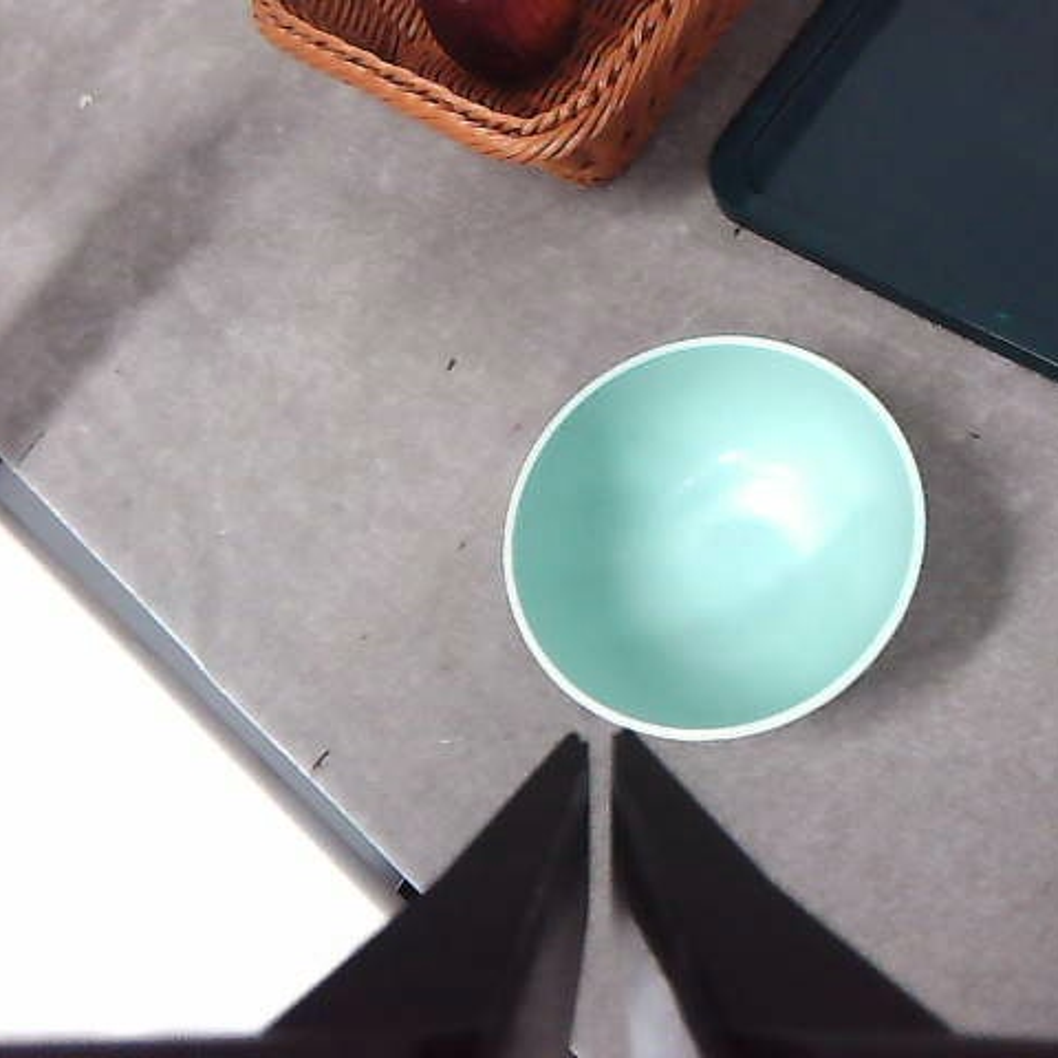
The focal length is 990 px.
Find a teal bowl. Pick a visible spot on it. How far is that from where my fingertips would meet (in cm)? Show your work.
Where the fingertips would meet: pixel (603, 764), depth ≈ 12.3 cm
Teal bowl: pixel (717, 523), depth ≈ 33.7 cm
Ahead = object depth − fingertip depth = 33.7 − 12.3 = 21.4 cm
Right of the fingertips ≈ 4.1 cm
Down from the fingertips ≈ -3.1 cm
Straight-line distance = √(ahead² + right² + down²) = √(21.4² + 4.1² + (-3.1)²) = 22.0 cm
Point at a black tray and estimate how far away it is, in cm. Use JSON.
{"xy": [1045, 175], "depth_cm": 33.6}
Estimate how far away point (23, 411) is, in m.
0.468
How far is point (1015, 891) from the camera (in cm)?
27.5
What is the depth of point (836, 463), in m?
0.310
